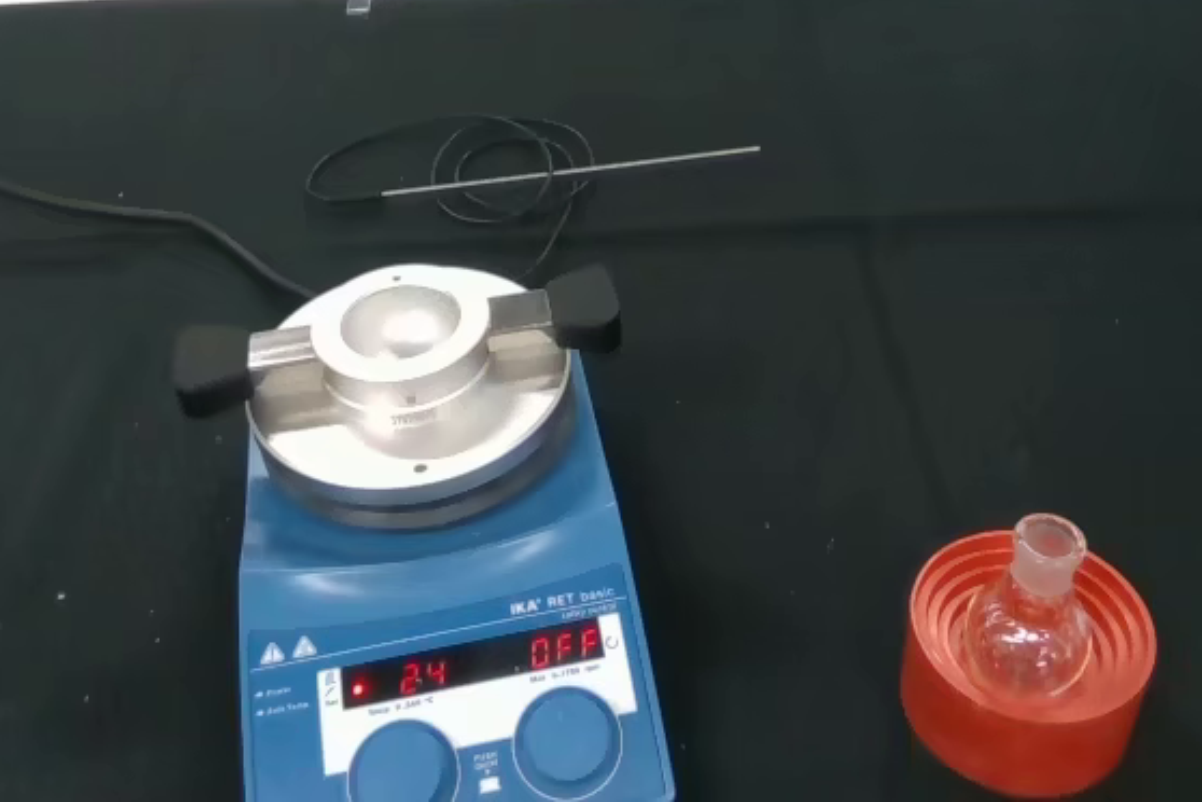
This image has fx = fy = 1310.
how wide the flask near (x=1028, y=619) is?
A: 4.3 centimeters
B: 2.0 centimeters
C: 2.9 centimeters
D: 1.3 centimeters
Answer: A
